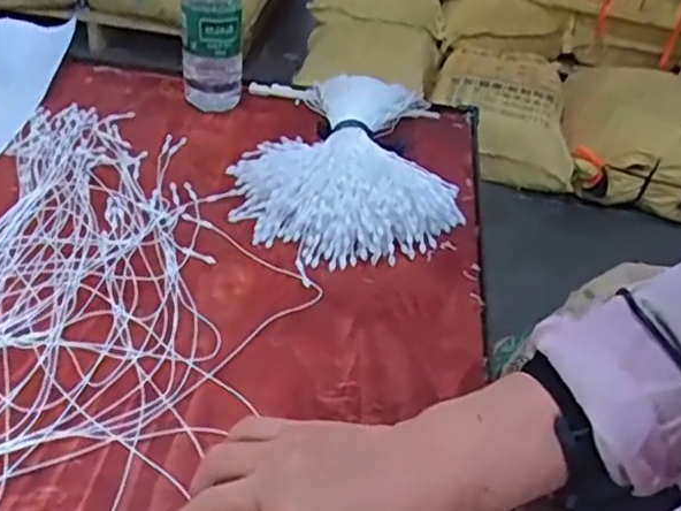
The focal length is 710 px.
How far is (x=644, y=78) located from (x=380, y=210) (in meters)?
2.135

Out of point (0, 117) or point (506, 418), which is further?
point (0, 117)

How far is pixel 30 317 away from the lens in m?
0.505

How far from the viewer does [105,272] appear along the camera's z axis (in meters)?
0.546

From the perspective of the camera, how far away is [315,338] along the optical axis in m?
0.522

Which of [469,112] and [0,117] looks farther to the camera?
[469,112]

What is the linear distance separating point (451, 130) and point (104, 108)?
0.384m

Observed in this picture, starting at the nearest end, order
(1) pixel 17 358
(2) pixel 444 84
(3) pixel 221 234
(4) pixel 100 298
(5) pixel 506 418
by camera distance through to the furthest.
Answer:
(5) pixel 506 418, (1) pixel 17 358, (4) pixel 100 298, (3) pixel 221 234, (2) pixel 444 84

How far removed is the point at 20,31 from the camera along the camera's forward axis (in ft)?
2.796

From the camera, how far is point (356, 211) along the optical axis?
589mm

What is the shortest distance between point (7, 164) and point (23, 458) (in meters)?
0.346

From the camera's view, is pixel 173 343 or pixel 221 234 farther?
pixel 221 234

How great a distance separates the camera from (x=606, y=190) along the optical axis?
6.326 ft

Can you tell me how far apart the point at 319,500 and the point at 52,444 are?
0.619 feet

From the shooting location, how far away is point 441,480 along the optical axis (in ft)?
1.161

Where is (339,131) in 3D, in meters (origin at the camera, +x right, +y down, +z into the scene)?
(-0.001, -0.117, 0.673)

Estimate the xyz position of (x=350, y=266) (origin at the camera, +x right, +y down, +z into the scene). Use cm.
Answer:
(0.8, 0.9, 59.0)

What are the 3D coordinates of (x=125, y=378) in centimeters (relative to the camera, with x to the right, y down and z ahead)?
(-14.6, 8.3, 47.7)

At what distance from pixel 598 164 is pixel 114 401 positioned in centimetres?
168.4

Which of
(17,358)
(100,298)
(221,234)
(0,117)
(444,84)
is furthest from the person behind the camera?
(444,84)

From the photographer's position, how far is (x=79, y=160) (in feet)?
2.210

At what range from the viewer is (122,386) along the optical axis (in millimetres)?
472

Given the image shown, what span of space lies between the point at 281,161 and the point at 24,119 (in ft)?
0.983
